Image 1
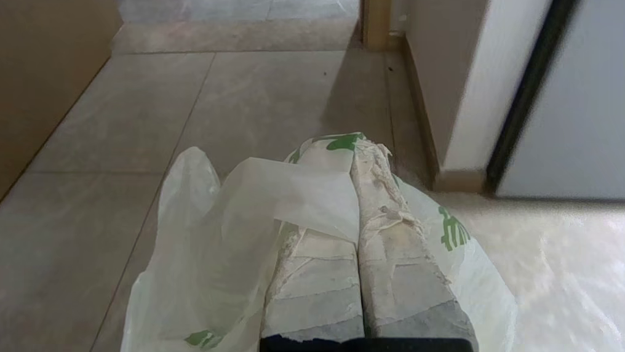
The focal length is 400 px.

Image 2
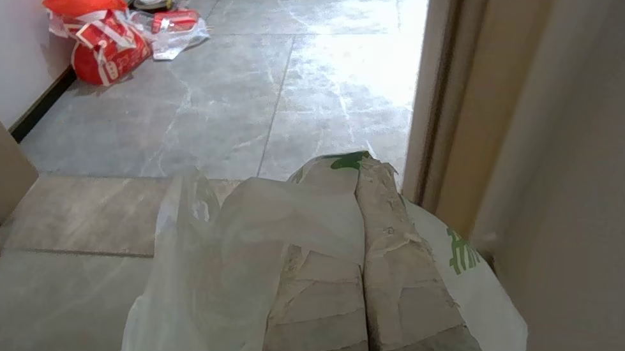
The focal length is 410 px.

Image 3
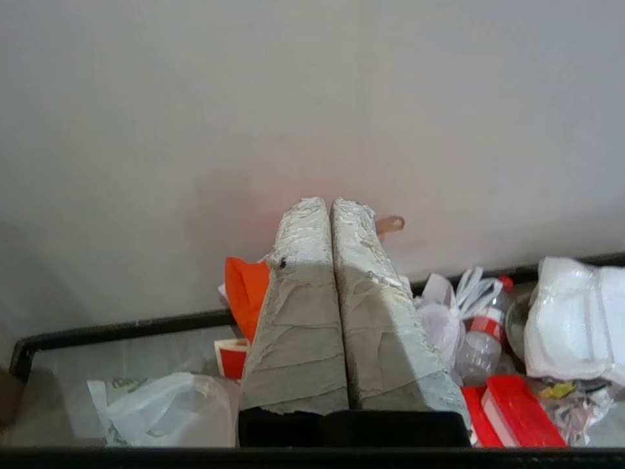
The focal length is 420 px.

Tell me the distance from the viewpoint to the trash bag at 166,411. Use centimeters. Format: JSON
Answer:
{"value_cm": 55}
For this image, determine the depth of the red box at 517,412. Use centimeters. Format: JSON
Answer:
{"value_cm": 65}
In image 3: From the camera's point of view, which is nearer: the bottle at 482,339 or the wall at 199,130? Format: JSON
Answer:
{"value": "wall"}
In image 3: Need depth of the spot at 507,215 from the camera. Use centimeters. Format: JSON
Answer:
{"value_cm": 72}
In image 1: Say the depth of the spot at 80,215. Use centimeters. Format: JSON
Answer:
{"value_cm": 98}
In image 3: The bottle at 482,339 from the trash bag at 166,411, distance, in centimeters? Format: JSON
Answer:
{"value_cm": 53}
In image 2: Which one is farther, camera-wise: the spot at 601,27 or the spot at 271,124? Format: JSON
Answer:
{"value": "spot at 271,124"}
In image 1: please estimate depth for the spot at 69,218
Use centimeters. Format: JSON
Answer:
{"value_cm": 97}
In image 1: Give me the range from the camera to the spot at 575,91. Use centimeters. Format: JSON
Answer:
{"value_cm": 71}
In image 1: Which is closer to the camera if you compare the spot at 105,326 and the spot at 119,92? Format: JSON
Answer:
{"value": "spot at 105,326"}
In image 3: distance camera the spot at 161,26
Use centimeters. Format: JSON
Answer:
{"value_cm": 40}
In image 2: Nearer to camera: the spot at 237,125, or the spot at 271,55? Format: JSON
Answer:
{"value": "spot at 237,125"}
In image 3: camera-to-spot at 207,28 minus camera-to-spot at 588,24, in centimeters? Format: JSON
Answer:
{"value_cm": -6}
